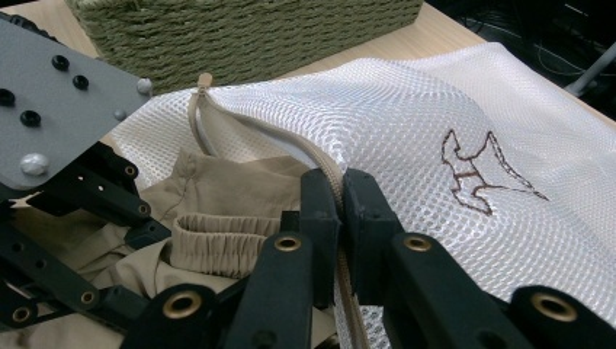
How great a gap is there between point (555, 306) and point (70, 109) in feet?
0.422

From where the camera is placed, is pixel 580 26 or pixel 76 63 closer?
pixel 76 63

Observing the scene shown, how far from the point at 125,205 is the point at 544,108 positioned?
1.303ft

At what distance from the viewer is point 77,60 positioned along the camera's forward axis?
0.322ft

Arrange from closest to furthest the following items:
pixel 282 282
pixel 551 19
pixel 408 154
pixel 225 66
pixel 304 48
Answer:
pixel 282 282, pixel 408 154, pixel 225 66, pixel 304 48, pixel 551 19

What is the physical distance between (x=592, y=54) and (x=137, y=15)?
1863mm

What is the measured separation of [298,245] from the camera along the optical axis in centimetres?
7.2

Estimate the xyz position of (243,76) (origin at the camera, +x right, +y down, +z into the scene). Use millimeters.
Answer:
(-64, -97, 314)

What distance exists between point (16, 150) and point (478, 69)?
417mm

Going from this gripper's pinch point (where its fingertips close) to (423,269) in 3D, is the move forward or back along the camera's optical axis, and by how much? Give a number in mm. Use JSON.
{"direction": "back", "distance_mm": 49}

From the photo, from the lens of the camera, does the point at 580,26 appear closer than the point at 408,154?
No

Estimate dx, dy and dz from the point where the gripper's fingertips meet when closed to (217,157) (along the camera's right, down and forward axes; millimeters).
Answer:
(-67, -17, 90)

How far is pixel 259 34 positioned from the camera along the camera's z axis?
29.1cm

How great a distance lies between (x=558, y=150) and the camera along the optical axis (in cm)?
30.3

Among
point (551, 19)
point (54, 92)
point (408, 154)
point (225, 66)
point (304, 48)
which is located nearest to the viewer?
point (54, 92)

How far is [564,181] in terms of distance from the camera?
0.914 ft

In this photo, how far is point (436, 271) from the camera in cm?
6.2

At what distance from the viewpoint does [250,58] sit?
0.998 feet

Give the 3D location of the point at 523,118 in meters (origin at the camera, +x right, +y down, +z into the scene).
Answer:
(0.226, -0.058, 0.327)

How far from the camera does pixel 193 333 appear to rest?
0.168 ft

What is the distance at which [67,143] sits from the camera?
3.55 inches

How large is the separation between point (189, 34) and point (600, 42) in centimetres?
185.1

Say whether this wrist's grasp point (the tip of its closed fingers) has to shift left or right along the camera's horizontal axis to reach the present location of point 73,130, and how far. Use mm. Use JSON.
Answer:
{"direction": "left", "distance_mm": 78}

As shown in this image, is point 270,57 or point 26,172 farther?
point 270,57

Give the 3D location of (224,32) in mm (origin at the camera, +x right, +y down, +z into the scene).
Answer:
(-70, -120, 267)

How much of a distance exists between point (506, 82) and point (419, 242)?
0.369 m

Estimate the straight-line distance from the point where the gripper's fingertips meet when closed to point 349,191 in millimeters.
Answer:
19
